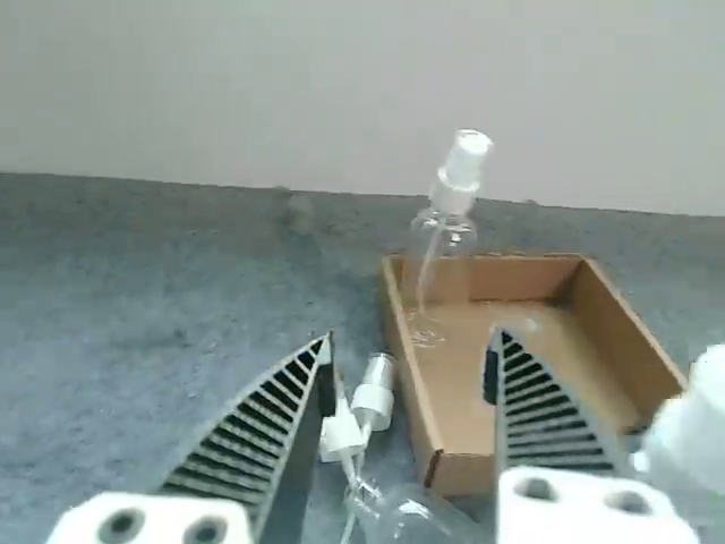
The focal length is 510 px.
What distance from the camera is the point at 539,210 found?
1.635 feet

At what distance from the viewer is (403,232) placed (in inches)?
17.48

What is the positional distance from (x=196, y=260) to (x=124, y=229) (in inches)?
2.80

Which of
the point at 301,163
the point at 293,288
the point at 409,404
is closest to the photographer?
the point at 409,404

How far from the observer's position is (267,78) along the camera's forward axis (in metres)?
0.421

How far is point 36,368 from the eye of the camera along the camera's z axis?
0.294 m

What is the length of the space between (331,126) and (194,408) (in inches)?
10.63

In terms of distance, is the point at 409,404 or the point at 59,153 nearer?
the point at 409,404

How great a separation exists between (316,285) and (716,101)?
38.6cm

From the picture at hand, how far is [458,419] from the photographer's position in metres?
0.295

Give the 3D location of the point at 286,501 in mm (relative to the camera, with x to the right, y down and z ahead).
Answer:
(-13, 40, 90)

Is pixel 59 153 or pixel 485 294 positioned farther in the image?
pixel 59 153

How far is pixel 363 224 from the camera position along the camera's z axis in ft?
1.468

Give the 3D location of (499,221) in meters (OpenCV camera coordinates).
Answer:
(0.127, -0.047, 0.475)

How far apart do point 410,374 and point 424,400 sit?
19mm

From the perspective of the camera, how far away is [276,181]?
479mm

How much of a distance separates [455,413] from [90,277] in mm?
265

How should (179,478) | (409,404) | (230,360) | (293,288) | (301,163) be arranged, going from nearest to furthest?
(179,478) → (409,404) → (230,360) → (293,288) → (301,163)

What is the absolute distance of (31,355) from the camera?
0.301 m

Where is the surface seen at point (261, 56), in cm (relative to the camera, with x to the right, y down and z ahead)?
(-8.1, -17.2, 41.0)

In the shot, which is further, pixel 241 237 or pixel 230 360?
pixel 241 237

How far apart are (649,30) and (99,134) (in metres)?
0.464

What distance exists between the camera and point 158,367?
304mm
